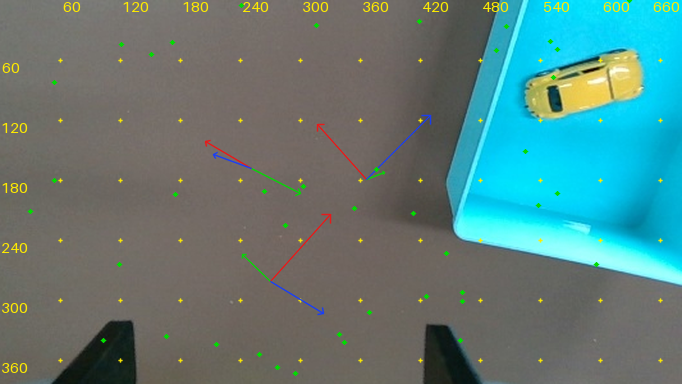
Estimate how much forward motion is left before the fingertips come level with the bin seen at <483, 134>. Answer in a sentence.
In the pointing direction, the distance still to close between the jaws and the bin seen at <483, 134> is 26.6 cm.

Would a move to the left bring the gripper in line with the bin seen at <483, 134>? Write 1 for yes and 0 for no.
0

